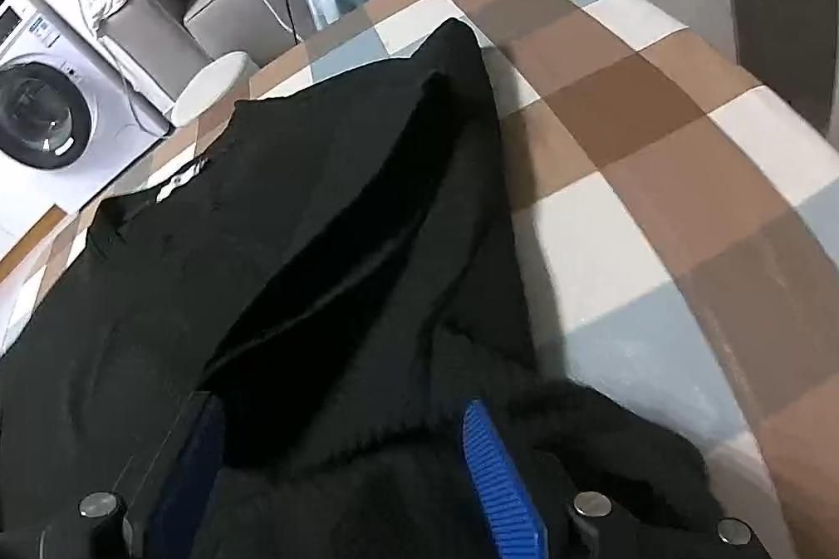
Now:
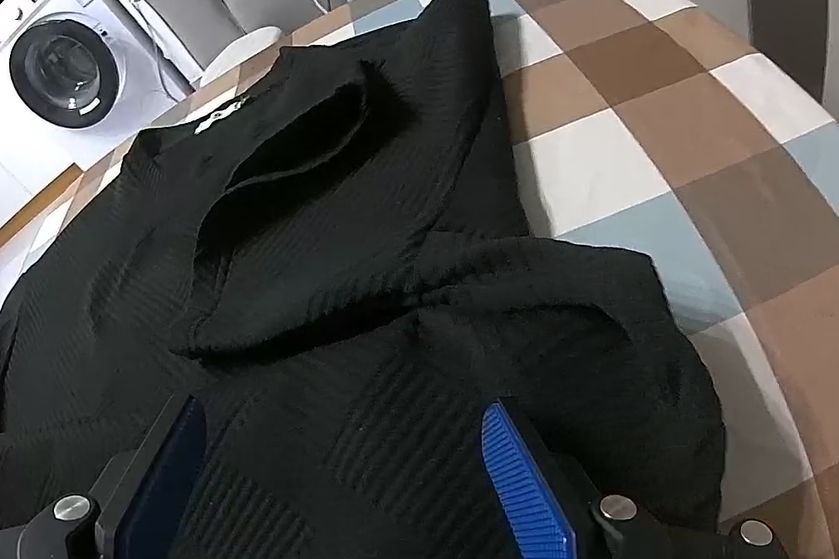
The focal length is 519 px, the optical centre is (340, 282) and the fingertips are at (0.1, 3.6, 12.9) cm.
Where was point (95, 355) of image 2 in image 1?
[79, 455]
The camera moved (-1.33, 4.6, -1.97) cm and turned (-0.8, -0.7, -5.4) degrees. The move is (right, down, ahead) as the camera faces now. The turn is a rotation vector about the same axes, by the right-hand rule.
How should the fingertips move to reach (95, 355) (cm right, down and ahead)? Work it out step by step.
Same point in image 1: (79, 455)
Lens distortion: too large to triangulate
Depth by eye: about 30.3 cm
Right of the camera: about -15.8 cm
Down from the camera: about 4.7 cm
From the fingertips = (right, down, depth) - fingertips = (-15.8, 4.7, 30.3) - (0.1, 3.6, 12.9) = (-15.9, 1.1, 17.4) cm
Would closing now pinch that exact spot? no
